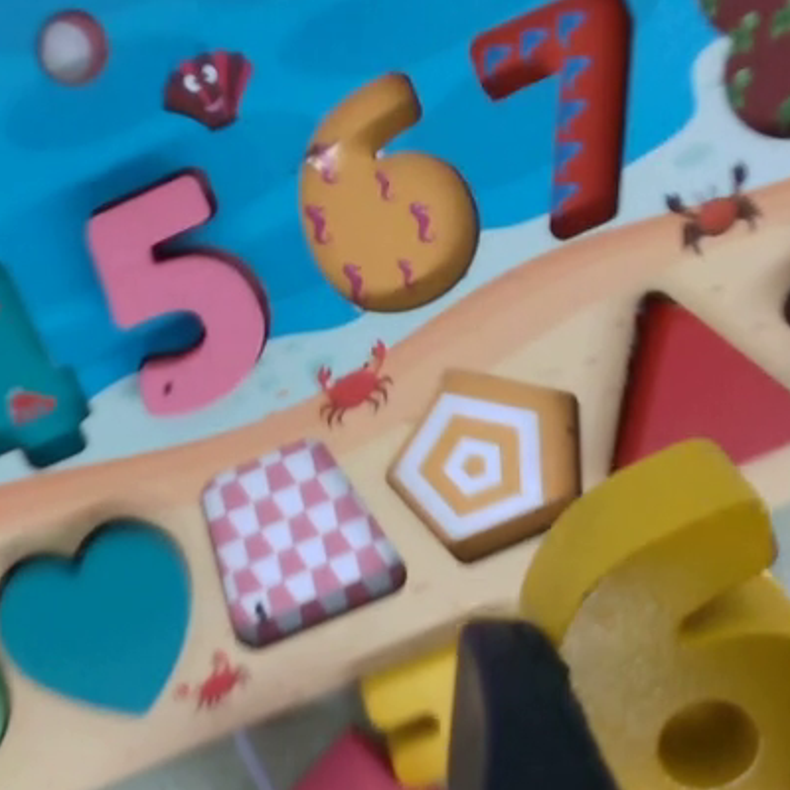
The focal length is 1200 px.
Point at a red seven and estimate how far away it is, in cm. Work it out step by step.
Pixel: (565, 97)
Opposite edges: (538, 9), (619, 187)
Apparent size = √((619 − 538)² + (187 − 9)²) = 196 px
True size ≈ 3.3 cm
Distance = focal length × true size ÷ apparent size = 1200 × 3.3 ÷ 196 = 20.2 cm
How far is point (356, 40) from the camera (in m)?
0.20
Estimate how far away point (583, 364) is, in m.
0.21
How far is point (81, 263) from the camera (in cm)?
20.7
